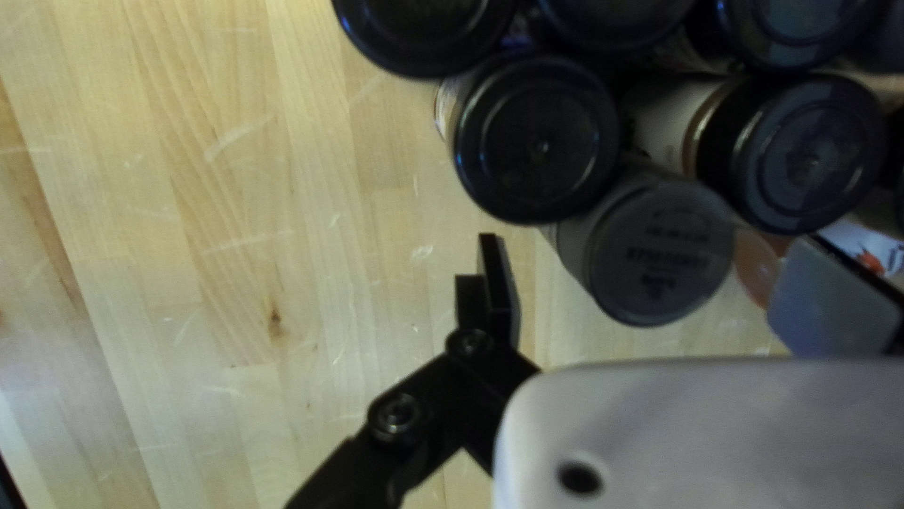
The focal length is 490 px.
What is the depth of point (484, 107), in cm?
12.1
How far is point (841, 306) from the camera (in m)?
0.127
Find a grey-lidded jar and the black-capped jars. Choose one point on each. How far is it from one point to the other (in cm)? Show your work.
Grey-lidded jar: at (668, 258), depth: about 13.5 cm
Black-capped jars: at (536, 139), depth: about 12.4 cm
Gap in the image plane: about 4.9 cm
Depth gap = 13.5 - 12.4 = 1.1 cm
Straight-line distance = sqrt(gap in the image plane^2 + depth gap^2) = sqrt(4.9^2 + 1.1^2) = 5.0 cm
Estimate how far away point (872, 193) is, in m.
0.147
